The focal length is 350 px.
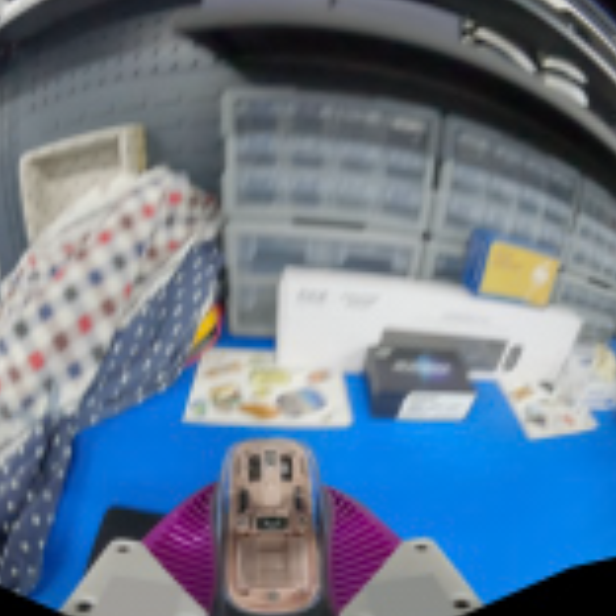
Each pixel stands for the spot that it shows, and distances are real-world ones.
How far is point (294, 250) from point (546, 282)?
39.5 centimetres

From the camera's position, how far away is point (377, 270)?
1.647 feet

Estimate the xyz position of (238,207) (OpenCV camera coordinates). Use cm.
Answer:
(-9.1, -14.1, 45.8)

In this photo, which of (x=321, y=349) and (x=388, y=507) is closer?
(x=388, y=507)

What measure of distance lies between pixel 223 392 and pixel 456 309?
0.346m

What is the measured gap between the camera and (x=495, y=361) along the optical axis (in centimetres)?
50.4

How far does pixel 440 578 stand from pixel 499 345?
50.0cm

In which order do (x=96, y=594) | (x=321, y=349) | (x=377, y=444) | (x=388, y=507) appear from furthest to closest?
(x=321, y=349) → (x=377, y=444) → (x=388, y=507) → (x=96, y=594)

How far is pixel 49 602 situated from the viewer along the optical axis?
152mm

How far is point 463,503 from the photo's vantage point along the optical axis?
31.9 cm

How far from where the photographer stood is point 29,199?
0.487m

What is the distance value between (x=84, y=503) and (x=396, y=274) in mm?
508

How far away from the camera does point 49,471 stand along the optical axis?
0.879 feet

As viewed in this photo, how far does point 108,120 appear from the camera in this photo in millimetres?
509

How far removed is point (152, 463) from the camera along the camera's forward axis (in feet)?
1.092

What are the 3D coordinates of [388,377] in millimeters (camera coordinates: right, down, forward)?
(105, 85, 428)

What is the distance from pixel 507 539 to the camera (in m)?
0.271

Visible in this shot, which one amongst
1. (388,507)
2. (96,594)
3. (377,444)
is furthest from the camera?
(377,444)

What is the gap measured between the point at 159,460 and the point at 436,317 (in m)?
0.405

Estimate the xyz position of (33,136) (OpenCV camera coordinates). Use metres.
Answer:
(-0.568, -0.410, 0.493)

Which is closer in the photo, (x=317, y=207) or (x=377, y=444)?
(x=377, y=444)

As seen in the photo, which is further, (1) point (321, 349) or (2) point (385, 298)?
(1) point (321, 349)

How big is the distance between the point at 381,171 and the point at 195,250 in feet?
0.926
